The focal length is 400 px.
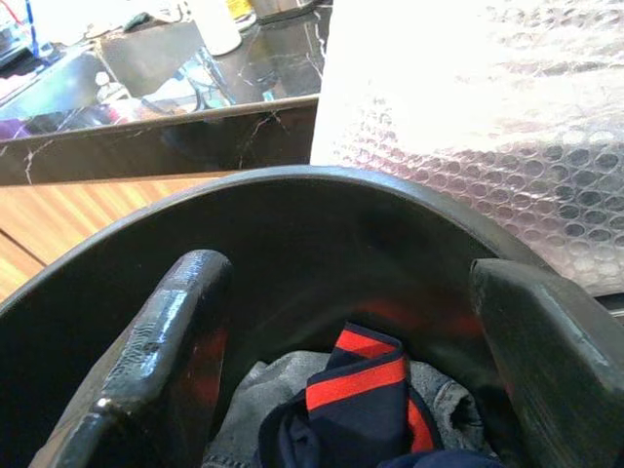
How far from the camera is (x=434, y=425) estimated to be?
20.3 centimetres

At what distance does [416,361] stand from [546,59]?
6.39 inches

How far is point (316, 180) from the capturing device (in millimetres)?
177

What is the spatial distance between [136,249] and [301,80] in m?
0.28

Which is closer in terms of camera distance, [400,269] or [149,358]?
[149,358]

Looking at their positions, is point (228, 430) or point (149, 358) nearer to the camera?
point (149, 358)

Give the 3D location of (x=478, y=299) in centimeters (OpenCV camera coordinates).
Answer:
(4.2, 1.7, 10.1)

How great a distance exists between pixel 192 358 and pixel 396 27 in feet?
0.54

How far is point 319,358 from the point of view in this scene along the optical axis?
0.27 m

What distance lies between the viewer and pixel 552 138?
154mm

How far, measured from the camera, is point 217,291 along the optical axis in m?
0.09

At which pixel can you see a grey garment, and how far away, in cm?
[268, 394], 27.3 cm

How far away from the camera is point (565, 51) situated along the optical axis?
14.8cm

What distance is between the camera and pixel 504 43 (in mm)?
153

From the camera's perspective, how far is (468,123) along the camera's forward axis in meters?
0.17

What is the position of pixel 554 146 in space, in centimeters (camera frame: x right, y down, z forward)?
(9.3, -3.3, 15.4)

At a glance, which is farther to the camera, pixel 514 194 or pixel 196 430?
pixel 514 194
